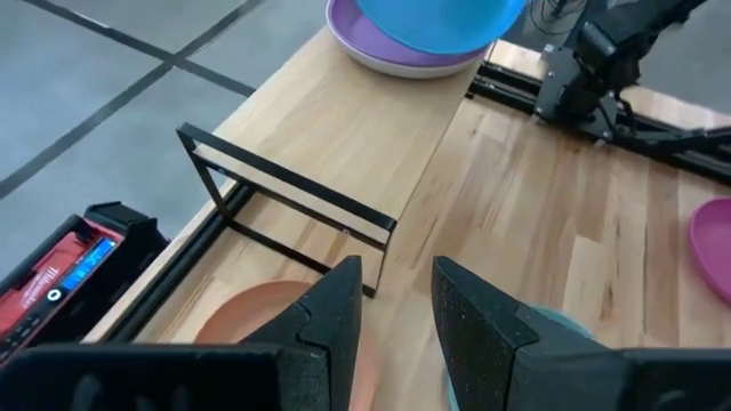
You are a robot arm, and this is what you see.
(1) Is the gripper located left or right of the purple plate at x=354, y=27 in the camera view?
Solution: right
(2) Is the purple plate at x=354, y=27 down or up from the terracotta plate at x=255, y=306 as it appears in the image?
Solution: up
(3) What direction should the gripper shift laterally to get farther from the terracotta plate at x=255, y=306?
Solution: right
